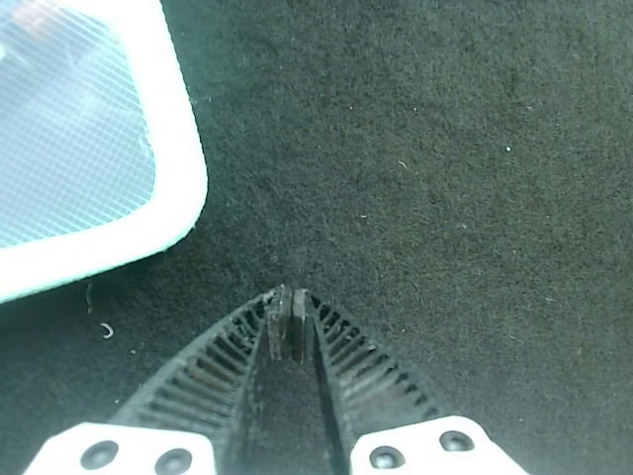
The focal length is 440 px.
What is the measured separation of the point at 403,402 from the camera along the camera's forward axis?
90 mm

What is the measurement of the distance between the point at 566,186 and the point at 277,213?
0.425 feet

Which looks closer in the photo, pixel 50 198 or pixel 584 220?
pixel 50 198

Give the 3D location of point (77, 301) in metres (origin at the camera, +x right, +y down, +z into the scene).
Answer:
(-0.086, 0.022, 0.154)

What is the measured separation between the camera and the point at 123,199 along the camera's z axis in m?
0.149

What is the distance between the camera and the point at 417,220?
184 millimetres

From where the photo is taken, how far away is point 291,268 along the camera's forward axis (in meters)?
0.170

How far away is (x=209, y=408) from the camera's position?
0.088 metres

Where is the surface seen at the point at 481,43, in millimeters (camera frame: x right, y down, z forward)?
(68, -86, 198)

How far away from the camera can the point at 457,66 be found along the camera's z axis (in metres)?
0.195

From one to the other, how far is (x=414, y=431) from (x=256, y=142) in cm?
12.7

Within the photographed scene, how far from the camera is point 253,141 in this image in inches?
6.83

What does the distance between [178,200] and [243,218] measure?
3.0 cm

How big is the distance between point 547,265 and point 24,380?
0.671 feet

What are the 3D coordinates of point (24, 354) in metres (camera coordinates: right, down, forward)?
(-0.102, 0.039, 0.149)

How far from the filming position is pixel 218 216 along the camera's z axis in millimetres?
167

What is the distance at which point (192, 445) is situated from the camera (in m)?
0.073

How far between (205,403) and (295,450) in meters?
0.089

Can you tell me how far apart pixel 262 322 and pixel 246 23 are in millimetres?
124
